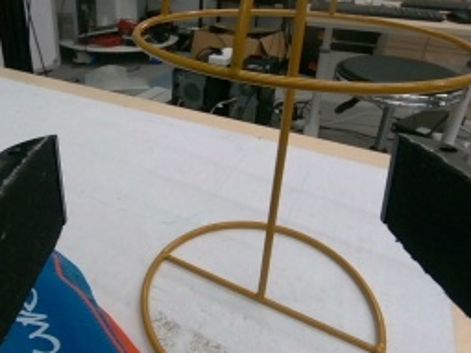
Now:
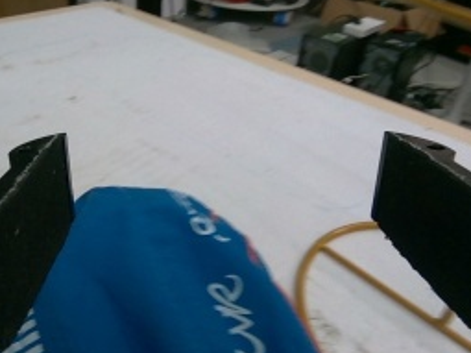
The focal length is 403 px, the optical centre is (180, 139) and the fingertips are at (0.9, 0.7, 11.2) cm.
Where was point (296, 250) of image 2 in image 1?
[142, 264]
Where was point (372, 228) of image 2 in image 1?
[210, 230]
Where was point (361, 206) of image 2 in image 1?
[201, 214]
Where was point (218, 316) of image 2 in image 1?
[20, 326]
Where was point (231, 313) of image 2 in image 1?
[31, 320]
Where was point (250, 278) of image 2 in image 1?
[50, 290]
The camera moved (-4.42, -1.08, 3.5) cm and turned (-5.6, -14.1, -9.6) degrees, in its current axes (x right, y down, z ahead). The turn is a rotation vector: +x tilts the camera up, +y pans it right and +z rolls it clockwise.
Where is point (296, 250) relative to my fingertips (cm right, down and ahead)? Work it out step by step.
Match in image 1: (142, 264)
Lens distortion: small
With the camera's turn undone = (142, 264) rotated by (5.6, 14.1, 9.6) degrees = (224, 222)
Parallax in x = 224 − 296 = -72 px
Pixels from centre = 224 − 180 = 44 px
Depth = (focal length × move right − pixels from centre × move ahead) / parallax = (403 × (-4.42) − 44 × 3.5) / (-72) = (-1781.26 − 154) / (-72) = -1935.26 / (-72) = 26.9 cm
Right of the camera = (x − centre x) × depth / focal length = (296 − 180) × 26.9 / 403 = 7.7 cm
Down from the camera = (y − centre y) × depth / focal length = (250 − 139) × 26.9 / 403 = 7.4 cm
Offset = (right, down, depth) − fingertips = (7.7, 7.4, 26.9) − (0.9, 0.7, 11.2) = (6.8, 6.7, 15.7) cm
Would the fingertips close on that exact spot? no
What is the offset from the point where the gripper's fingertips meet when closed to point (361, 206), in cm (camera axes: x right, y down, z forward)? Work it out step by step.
Match in image 1: (201, 214)
Lens distortion: small
With the camera's turn undone = (201, 214) rotated by (5.6, 14.1, 9.6) degrees = (292, 187)
Parallax in x = 292 − 361 = -69 px
Pixels from centre = 292 − 180 = 112 px
Depth = (focal length × move right − pixels from centre × move ahead) / parallax = (403 × (-4.42) − 112 × 3.5) / (-69) = (-1781.26 − 392) / (-69) = -2173.26 / (-69) = 31.5 cm
Right of the camera = (x − centre x) × depth / focal length = (361 − 180) × 31.5 / 403 = 14.1 cm
Down from the camera = (y − centre y) × depth / focal length = (206 − 139) × 31.5 / 403 = 5.2 cm
Offset = (right, down, depth) − fingertips = (14.1, 5.2, 31.5) − (0.9, 0.7, 11.2) = (13.2, 4.5, 20.3) cm
Would the fingertips close on that exact spot? no
